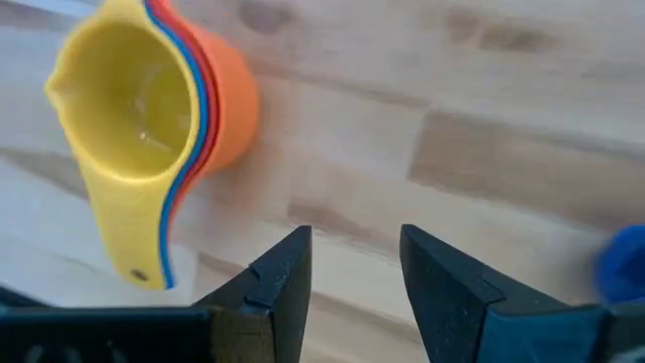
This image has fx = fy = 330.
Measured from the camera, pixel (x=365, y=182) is 19 cm away.
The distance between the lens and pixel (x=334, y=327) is 22 cm.
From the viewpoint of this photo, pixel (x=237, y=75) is 16 cm away.
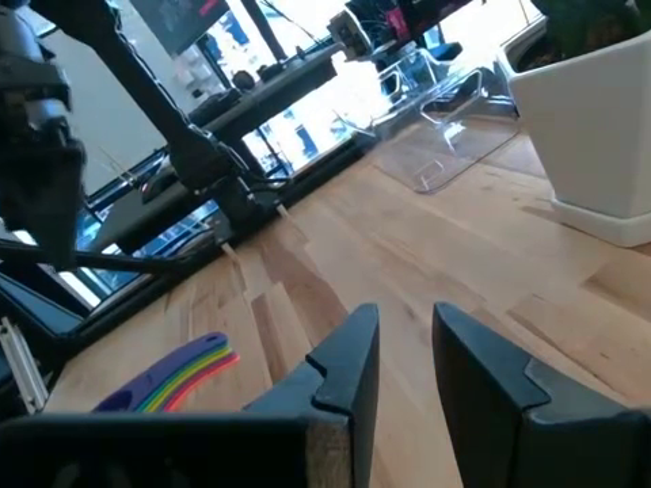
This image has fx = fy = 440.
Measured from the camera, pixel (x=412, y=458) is 25 cm away.
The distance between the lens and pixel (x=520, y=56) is 30 cm.
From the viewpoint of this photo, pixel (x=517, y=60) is 30 cm away.
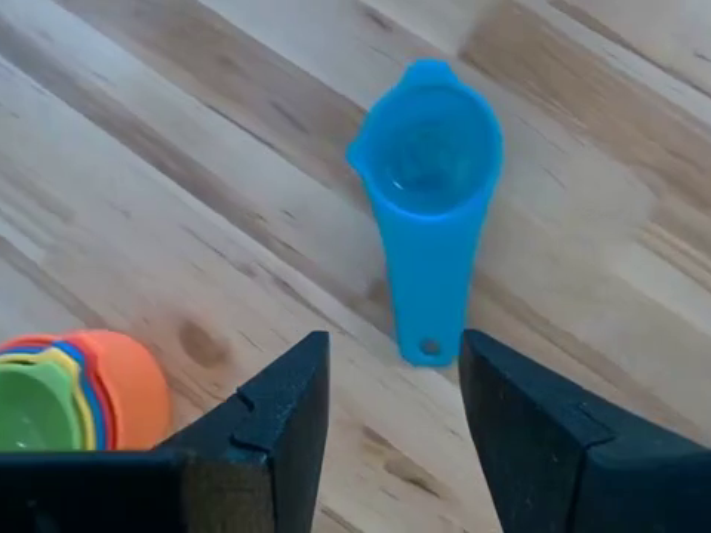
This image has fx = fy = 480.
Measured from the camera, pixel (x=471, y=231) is 21 cm away.
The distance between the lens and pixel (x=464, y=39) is 24 cm.
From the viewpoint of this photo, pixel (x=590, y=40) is 23 cm away.
